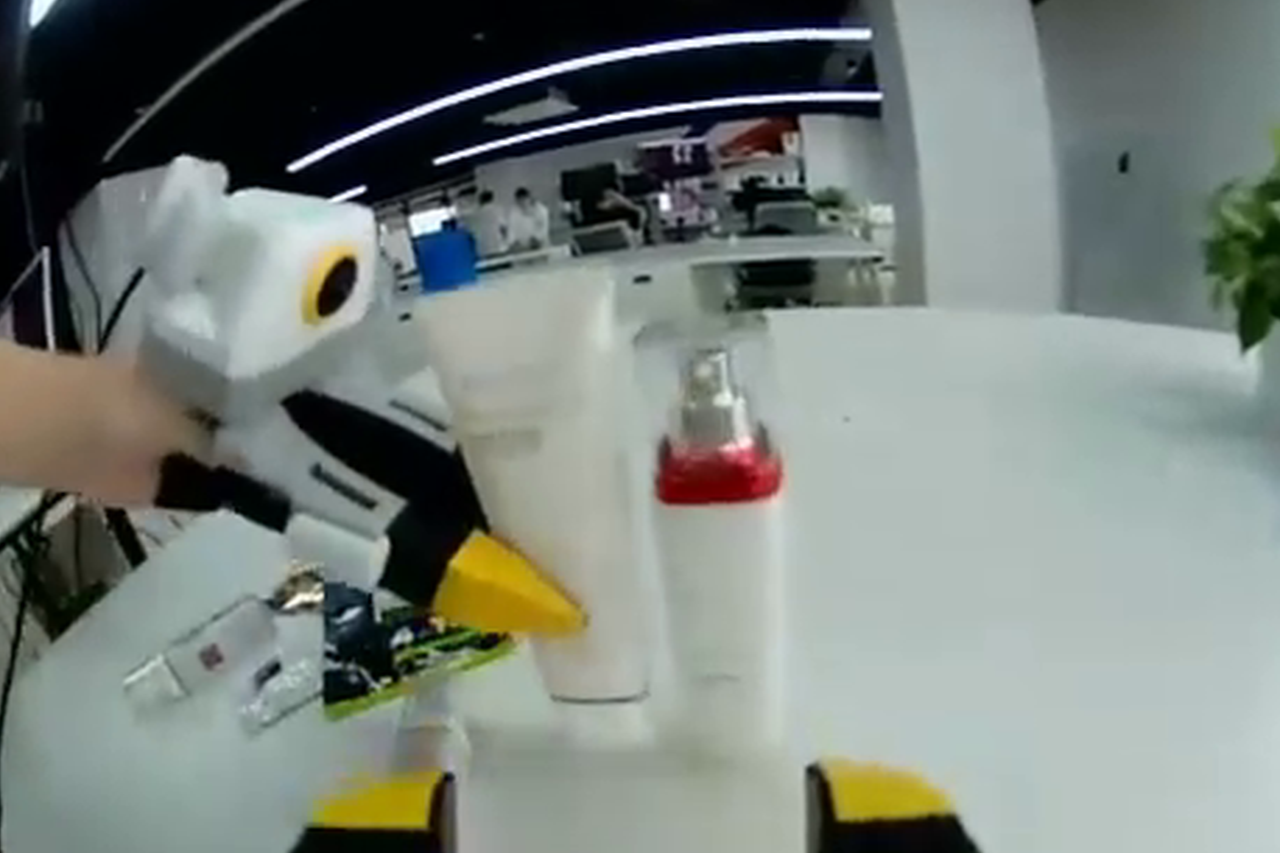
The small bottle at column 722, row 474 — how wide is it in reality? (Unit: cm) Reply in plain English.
A grasp on the small bottle at column 722, row 474 requires a jaw opening of about 3.8 centimeters.
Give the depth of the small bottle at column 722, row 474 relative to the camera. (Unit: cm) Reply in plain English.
From the look of it, the small bottle at column 722, row 474 is 16.2 centimeters from the camera.
